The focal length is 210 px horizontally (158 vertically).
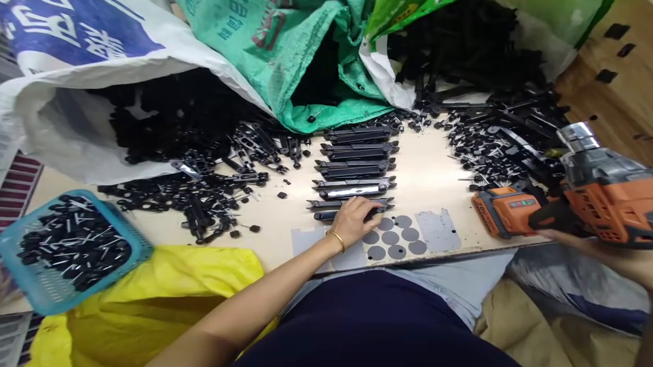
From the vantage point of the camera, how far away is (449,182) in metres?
0.412

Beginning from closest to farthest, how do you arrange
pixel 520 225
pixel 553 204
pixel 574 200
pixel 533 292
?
pixel 574 200 → pixel 553 204 → pixel 520 225 → pixel 533 292

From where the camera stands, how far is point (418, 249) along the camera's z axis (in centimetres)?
38.1

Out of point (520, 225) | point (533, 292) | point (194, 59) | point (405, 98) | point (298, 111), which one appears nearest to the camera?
point (520, 225)

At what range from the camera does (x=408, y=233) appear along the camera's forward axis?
393 mm

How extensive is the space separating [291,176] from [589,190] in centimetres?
45.3

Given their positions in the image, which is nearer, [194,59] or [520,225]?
[520,225]

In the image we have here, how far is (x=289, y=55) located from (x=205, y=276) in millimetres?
520

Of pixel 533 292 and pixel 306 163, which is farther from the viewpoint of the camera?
pixel 533 292

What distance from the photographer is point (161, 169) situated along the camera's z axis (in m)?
0.508

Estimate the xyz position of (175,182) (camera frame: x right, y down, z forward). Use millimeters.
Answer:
(-326, -5, 526)

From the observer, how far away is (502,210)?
0.313m

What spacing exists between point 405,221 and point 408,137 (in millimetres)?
243

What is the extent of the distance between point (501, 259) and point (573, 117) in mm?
416

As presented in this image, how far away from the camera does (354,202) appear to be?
368mm

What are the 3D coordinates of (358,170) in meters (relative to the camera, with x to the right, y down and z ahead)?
(0.069, -0.036, 0.435)

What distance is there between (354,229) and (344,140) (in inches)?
9.66

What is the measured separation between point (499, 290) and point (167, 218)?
3.557 ft

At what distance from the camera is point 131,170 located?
1.665 feet

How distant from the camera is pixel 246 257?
0.426 metres

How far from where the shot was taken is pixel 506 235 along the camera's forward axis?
319mm

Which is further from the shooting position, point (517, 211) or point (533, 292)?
point (533, 292)

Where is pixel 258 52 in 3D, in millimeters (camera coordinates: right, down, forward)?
(-140, -369, 475)
